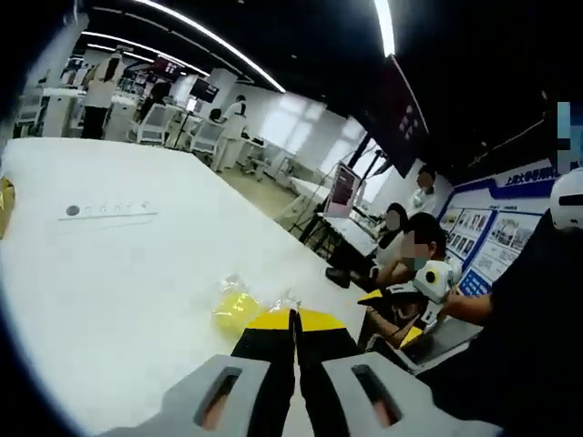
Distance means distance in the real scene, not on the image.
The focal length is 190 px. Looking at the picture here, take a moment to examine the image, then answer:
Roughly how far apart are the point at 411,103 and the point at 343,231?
2.275 feet

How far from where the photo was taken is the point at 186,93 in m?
4.529

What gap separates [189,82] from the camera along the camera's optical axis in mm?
4476

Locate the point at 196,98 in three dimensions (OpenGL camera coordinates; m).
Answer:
(-1.815, 2.204, -2.698)

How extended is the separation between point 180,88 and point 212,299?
23.673 ft

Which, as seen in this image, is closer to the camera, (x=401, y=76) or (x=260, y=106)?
(x=401, y=76)

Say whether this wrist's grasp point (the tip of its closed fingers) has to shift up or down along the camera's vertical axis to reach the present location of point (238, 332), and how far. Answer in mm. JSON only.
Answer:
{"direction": "down", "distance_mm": 126}

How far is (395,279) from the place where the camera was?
83.3 cm

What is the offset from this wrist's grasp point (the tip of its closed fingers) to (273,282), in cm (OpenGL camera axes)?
(-4.9, -10.3, -32.0)

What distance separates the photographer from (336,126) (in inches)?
175.91

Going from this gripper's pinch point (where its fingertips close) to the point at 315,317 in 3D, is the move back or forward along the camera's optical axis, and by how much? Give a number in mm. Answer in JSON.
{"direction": "back", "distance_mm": 37}

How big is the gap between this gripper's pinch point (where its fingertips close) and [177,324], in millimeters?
227

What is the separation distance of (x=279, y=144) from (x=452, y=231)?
4.564m

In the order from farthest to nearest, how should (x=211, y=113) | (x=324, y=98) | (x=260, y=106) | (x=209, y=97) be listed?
(x=260, y=106)
(x=324, y=98)
(x=209, y=97)
(x=211, y=113)

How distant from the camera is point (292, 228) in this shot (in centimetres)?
301.6

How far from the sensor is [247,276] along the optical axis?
1.363ft

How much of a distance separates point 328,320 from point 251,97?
6.555 m

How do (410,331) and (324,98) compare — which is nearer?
(410,331)

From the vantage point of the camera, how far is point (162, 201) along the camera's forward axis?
0.457 meters

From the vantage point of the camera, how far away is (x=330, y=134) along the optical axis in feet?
14.861

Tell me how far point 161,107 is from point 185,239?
2322mm

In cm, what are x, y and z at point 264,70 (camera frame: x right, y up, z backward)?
(-77.1, 374.1, -377.4)

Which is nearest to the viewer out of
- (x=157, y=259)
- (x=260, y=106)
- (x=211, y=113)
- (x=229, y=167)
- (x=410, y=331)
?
(x=410, y=331)

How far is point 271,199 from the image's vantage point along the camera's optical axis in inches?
147.50

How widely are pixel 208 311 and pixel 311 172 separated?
4606mm

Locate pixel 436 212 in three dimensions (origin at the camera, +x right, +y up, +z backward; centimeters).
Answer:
(323.2, 14.1, -354.4)

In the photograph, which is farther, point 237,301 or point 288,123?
point 288,123
